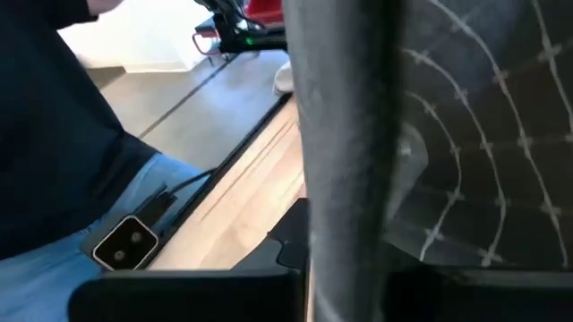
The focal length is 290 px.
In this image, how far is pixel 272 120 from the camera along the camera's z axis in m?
0.389

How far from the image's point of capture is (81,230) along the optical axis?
2.108 ft

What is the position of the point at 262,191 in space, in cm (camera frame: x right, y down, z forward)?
(-2.3, 3.0, 29.6)

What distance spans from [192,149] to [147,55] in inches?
68.26

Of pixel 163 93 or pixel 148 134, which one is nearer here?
pixel 148 134

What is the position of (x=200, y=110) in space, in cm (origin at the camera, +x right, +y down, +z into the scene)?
(-65.0, -39.3, 221.4)

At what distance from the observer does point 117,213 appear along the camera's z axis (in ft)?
0.833

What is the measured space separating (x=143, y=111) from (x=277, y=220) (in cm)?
257.0

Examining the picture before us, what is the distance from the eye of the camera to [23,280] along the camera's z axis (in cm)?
54.2

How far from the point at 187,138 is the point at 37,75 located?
1413 mm

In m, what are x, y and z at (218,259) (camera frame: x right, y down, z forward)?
(-0.058, 0.085, 0.252)

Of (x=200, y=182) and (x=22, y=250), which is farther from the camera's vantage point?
(x=22, y=250)

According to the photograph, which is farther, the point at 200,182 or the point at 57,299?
the point at 57,299

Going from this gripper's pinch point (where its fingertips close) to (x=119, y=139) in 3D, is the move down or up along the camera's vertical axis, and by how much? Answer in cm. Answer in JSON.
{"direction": "up", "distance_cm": 7.8}

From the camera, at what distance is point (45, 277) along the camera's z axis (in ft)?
1.827

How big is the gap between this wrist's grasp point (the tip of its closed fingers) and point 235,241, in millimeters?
169

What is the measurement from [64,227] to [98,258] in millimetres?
499

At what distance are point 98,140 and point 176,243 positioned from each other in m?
0.548

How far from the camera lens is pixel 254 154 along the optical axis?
0.346 meters

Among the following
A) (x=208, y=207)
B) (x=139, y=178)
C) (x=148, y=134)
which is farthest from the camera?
(x=148, y=134)

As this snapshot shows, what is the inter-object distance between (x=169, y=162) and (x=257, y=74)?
1811mm

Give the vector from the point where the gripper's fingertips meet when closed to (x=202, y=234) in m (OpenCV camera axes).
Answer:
(-0.090, 0.051, 0.169)

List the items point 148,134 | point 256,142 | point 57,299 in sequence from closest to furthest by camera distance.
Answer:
1. point 256,142
2. point 57,299
3. point 148,134

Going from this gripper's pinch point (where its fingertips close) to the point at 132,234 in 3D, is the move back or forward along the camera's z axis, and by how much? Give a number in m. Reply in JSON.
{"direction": "forward", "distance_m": 0.145}

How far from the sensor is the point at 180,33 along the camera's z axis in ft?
8.992

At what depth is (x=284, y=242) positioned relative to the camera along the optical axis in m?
0.068

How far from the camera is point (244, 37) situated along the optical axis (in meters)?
0.600
